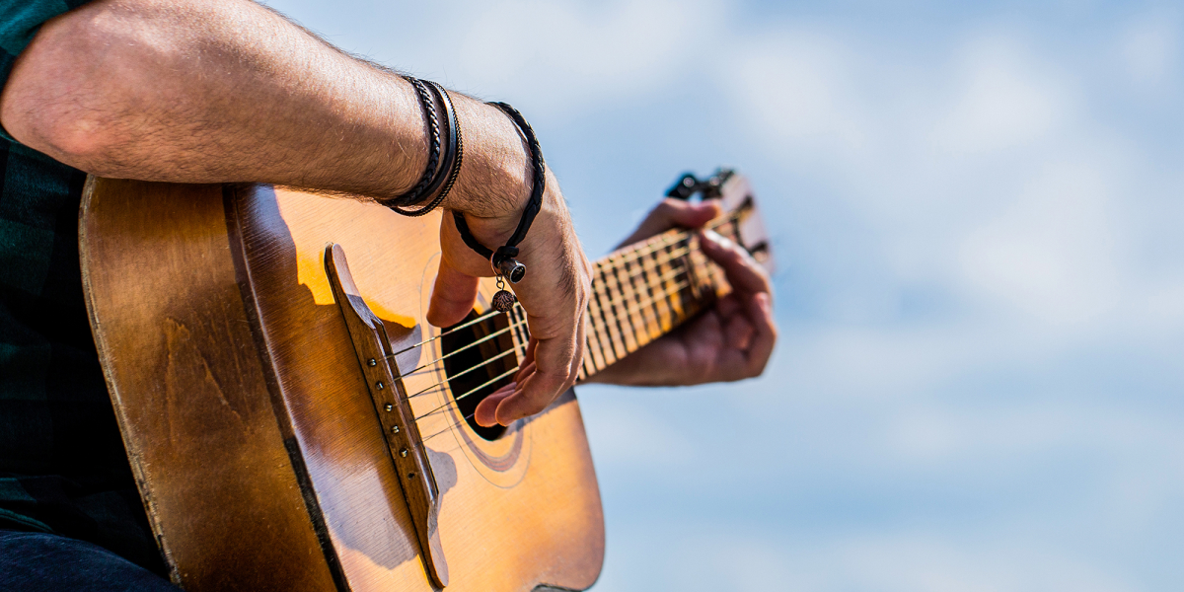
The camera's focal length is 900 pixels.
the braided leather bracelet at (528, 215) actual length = 0.09 meters
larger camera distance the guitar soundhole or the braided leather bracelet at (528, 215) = the guitar soundhole
